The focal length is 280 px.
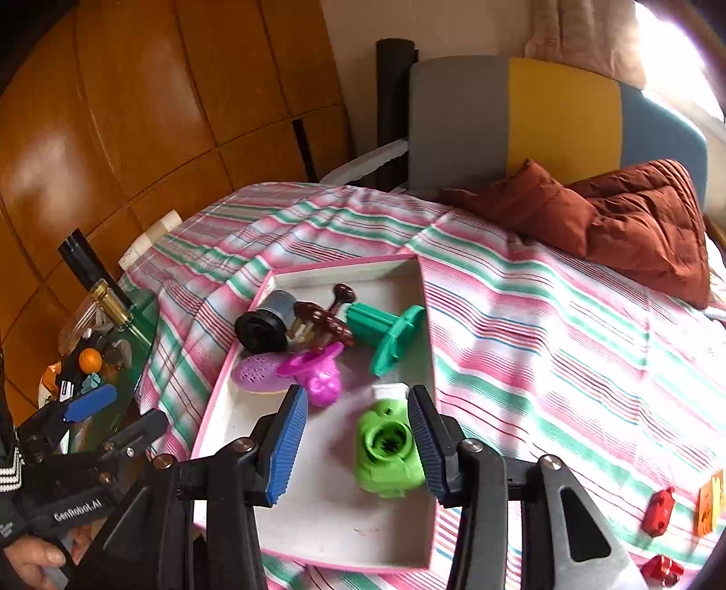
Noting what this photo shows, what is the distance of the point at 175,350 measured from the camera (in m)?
0.32

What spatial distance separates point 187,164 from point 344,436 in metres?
1.00

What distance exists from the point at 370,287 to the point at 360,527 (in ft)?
0.82

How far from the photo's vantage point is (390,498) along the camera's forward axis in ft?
0.55

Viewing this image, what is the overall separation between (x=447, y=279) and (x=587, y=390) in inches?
7.87

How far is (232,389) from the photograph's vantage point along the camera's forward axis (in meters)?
0.25

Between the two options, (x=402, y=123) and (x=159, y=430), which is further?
(x=402, y=123)

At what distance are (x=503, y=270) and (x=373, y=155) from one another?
2.238 ft

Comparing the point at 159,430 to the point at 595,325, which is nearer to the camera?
the point at 159,430

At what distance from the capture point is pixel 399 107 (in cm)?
87.2

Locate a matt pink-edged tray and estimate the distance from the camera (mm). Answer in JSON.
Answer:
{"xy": [236, 418], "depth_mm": 234}

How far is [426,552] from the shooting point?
0.427 ft

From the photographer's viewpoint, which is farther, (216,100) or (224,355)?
(216,100)

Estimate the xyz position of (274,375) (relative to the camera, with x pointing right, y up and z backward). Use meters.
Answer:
(-0.071, -0.050, -0.229)

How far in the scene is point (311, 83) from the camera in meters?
0.95

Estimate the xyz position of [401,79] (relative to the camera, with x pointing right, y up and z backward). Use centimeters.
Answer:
(17.4, 92.8, -78.5)

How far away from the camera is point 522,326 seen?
0.24 m

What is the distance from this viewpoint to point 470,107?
2.177 ft
